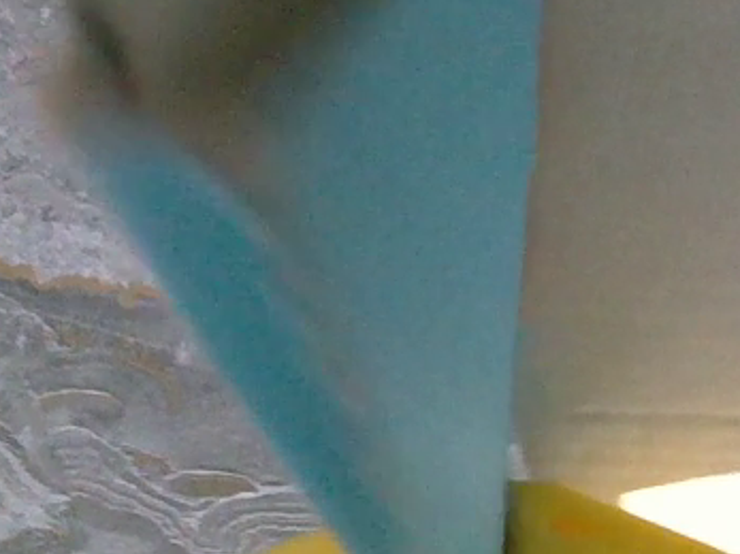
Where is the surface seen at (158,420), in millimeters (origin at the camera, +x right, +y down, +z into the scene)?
(-39, 27, 165)

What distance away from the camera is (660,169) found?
0.464 ft

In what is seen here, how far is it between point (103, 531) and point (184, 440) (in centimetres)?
2.5

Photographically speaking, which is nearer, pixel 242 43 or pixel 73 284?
pixel 242 43

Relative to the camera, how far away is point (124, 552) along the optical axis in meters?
0.172

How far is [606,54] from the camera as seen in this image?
0.138m

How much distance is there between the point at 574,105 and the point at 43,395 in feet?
0.368

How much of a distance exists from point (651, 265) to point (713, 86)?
1.31 inches

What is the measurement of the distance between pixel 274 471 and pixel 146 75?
0.076m

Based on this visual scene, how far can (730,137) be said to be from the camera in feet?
0.455

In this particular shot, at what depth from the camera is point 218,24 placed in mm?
138

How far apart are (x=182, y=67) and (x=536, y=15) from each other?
59 mm

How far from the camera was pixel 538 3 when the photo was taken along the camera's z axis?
0.443 feet

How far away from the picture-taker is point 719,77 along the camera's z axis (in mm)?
137

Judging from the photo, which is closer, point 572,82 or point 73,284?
point 572,82

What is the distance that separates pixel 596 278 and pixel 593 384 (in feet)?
0.066

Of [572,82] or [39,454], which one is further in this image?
[39,454]

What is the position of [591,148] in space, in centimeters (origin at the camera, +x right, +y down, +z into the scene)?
(3.9, -2.3, 14.2)

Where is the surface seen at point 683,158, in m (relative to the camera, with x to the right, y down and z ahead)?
(0.055, -0.021, 0.141)

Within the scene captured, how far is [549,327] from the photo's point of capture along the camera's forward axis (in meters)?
0.151

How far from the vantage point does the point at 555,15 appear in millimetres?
138
